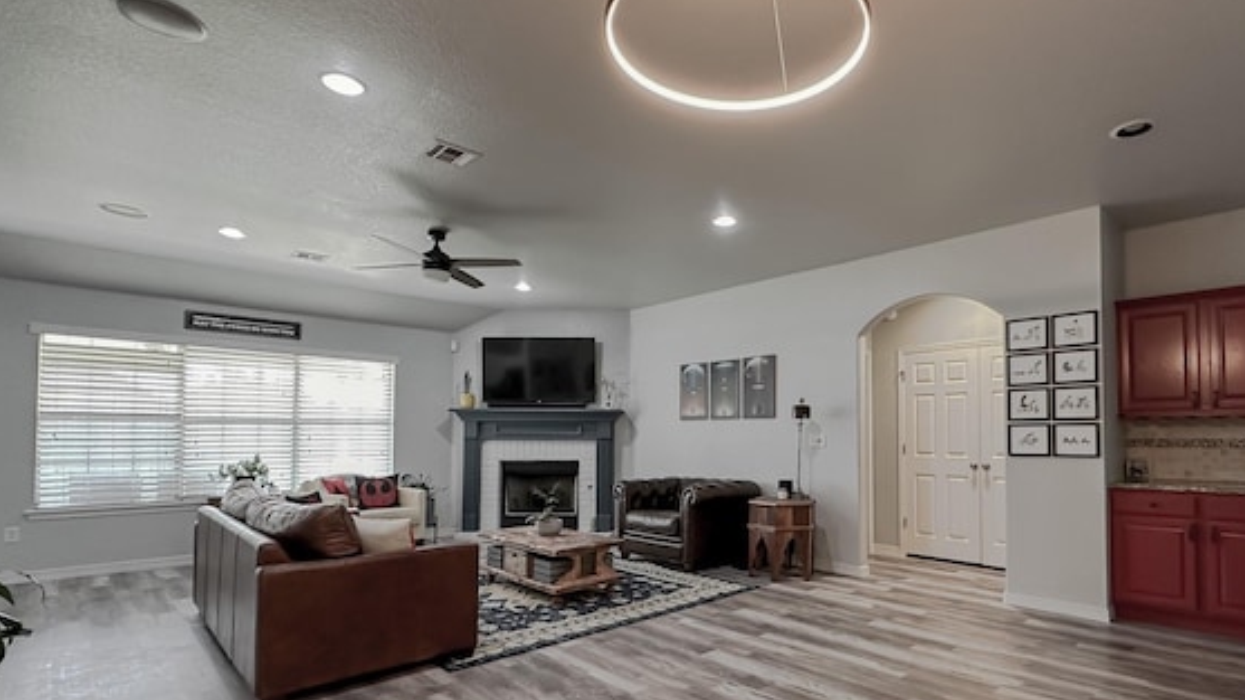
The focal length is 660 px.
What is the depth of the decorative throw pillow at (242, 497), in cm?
412.5
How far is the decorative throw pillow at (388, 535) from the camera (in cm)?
353.9
